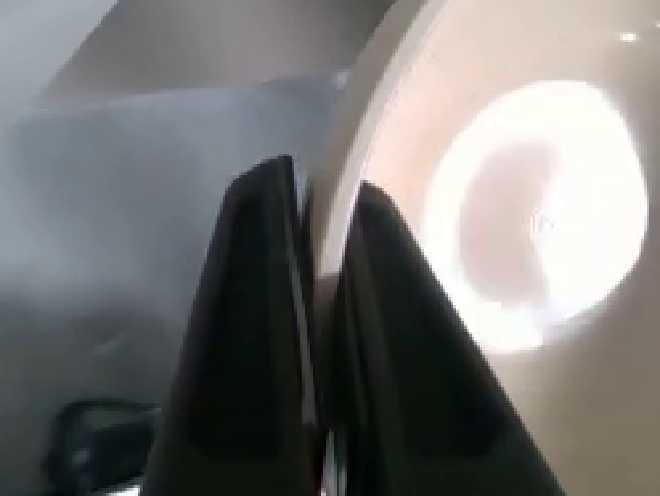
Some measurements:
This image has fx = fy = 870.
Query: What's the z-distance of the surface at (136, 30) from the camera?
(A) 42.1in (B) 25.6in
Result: B
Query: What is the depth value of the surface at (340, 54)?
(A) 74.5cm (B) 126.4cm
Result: A
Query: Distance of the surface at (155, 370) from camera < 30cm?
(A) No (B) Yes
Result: A
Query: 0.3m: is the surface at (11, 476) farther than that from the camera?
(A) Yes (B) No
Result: A
